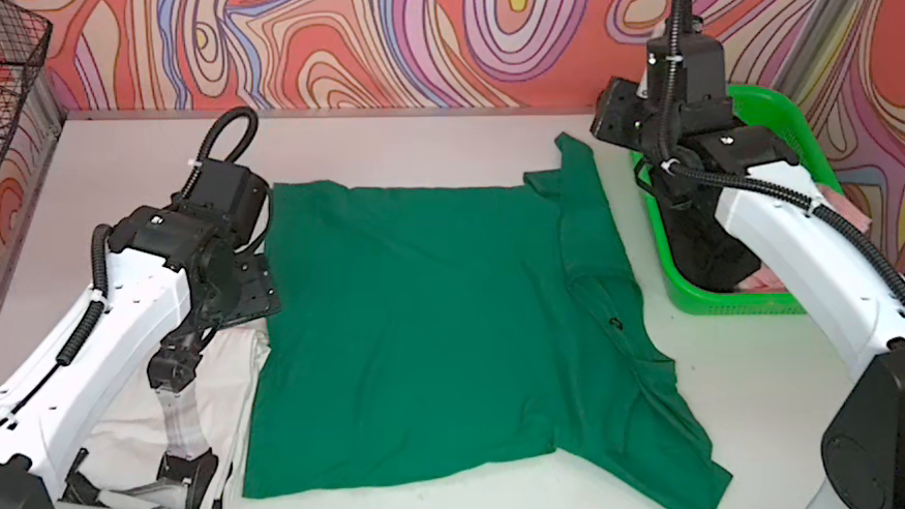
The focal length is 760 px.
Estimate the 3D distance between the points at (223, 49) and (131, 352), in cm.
74.8
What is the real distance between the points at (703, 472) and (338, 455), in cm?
41.6
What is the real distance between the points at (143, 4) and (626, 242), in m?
0.788
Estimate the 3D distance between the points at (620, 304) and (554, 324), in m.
0.098
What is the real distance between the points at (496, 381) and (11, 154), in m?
0.809
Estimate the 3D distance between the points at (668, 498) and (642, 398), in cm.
11.5
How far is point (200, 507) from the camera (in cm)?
80.9
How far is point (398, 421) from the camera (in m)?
0.904
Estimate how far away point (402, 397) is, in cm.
91.9
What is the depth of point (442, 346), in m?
0.962
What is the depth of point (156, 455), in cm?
83.6
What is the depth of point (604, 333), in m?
0.971
